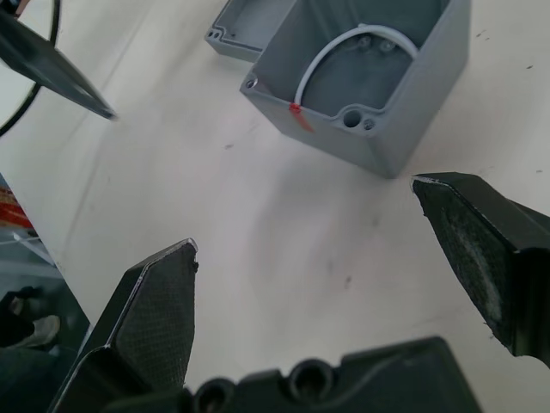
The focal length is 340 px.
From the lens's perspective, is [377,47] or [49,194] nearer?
[377,47]

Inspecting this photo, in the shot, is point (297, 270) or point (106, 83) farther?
point (106, 83)

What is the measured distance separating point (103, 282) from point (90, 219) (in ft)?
0.157

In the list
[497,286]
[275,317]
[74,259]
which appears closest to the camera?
[497,286]

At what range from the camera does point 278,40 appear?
161 millimetres

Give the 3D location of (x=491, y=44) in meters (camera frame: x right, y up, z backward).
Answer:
(0.105, 0.078, -0.165)

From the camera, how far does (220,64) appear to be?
23.7cm

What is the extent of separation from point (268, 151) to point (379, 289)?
0.095 m

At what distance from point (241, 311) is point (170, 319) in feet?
0.269

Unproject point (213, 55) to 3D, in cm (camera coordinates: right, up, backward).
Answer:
(-4.6, 10.7, -24.4)

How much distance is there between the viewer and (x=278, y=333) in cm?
15.1

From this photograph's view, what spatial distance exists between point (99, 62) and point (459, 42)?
282 mm

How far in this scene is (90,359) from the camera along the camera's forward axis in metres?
0.061

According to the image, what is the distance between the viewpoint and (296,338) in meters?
0.148

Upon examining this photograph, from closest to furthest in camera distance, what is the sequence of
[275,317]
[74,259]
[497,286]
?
[497,286], [275,317], [74,259]

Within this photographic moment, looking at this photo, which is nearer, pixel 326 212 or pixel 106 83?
pixel 326 212

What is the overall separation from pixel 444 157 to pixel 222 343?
0.133 metres

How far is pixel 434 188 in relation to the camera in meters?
0.088

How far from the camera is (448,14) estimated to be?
120 mm

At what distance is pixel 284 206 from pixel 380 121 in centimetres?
7.1

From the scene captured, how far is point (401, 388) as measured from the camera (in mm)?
40

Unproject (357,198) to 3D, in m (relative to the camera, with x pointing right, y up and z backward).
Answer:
(0.038, 0.002, -0.163)

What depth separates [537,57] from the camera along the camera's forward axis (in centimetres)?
15.3
